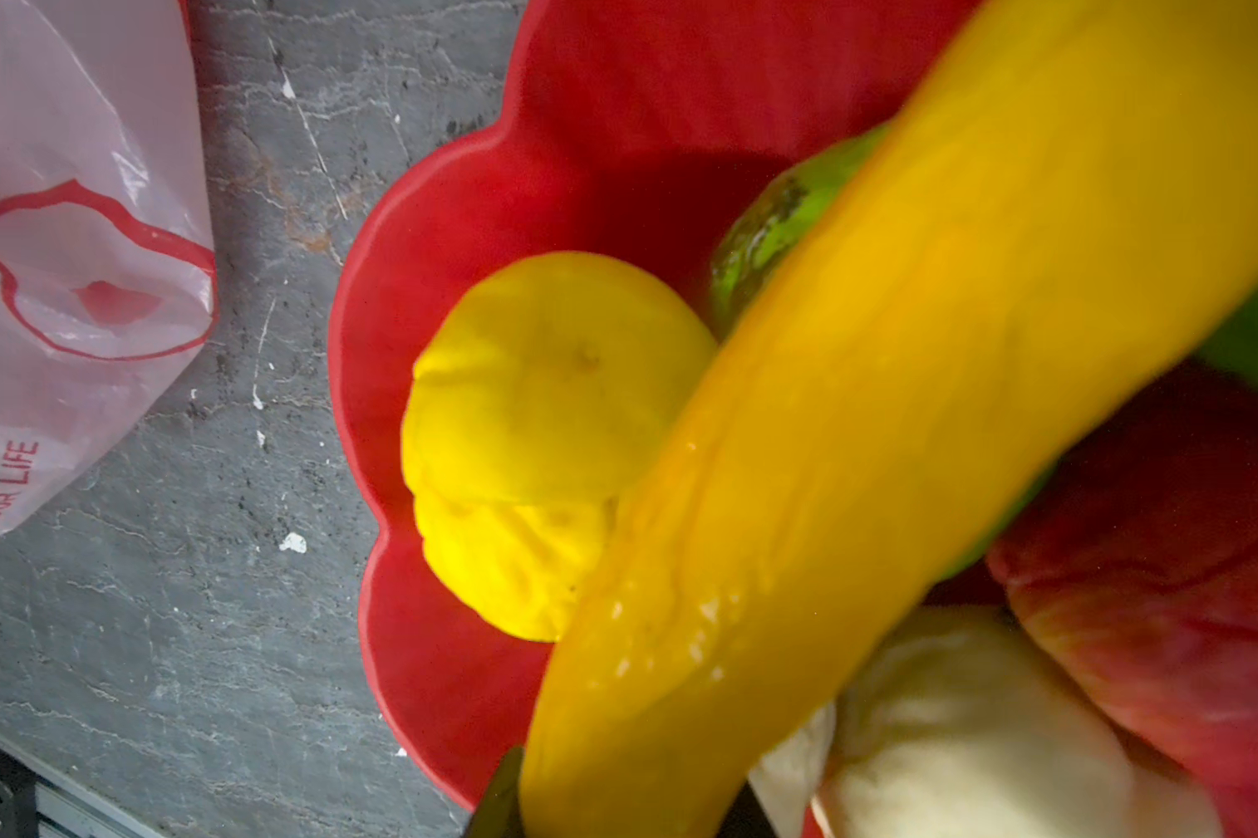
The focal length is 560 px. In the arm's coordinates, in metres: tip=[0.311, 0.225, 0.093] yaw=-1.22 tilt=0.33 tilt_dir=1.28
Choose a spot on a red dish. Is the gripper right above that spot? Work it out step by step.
Red dish: pixel (379, 320)
Where the gripper would land: (691, 554)
Offset right in the image ≈ -0.063 m
Offset up in the image ≈ 0.068 m
Image right, in the arm's axes = (cos(yaw), sin(yaw)) = (cos(-1.22), sin(-1.22)) = (0.344, -0.939)
Image up, in the arm's axes = (-sin(yaw), cos(yaw)) = (0.939, 0.344)
Move = offset right × image right + offset up × image up = -0.063 × (0.344, -0.939) + 0.068 × (0.939, 0.344) = (0.042, 0.083) m
Target = tip + move = (0.311, 0.225) + (0.042, 0.083) = (0.353, 0.308) m
Length of the move = √(0.042² + 0.083²) = 0.093 m
Lined up (within 0.02 m)? 0.093 ≥ 0.02, so no
